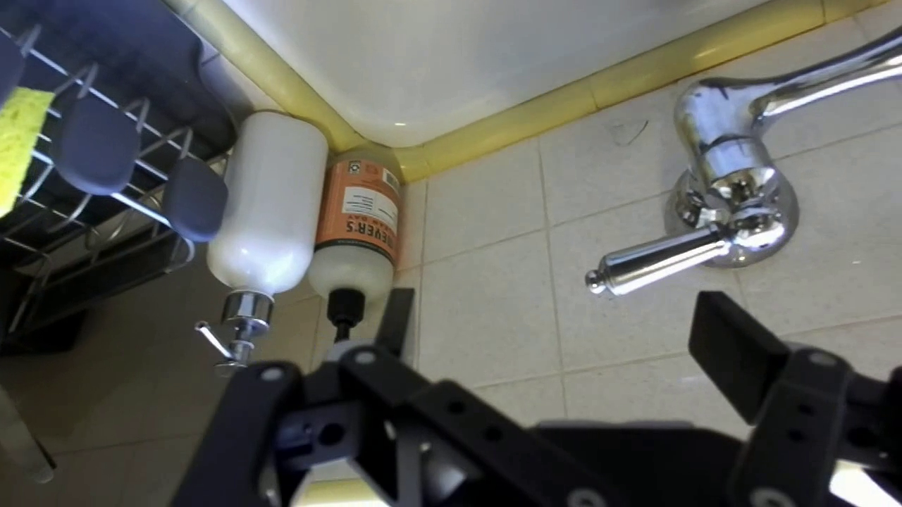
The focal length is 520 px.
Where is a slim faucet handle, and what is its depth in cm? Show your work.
Pixel: (663, 259)
Endpoints: (586, 283), (729, 238)
Size in the image = sqrt((729 - 586)**2 + (283 - 238)**2) = 150 px
Actual size ~ 6.3 cm
Depth = focal length * actual size / size in the image = 520 * 6.3 / 150 = 21.8 cm
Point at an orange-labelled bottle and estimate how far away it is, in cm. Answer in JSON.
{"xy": [363, 211], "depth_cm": 40.6}
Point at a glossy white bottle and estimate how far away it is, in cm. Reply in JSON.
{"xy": [277, 198], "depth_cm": 36.6}
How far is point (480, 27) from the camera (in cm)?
39.0
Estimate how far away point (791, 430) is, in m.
0.09
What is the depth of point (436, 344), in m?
0.38
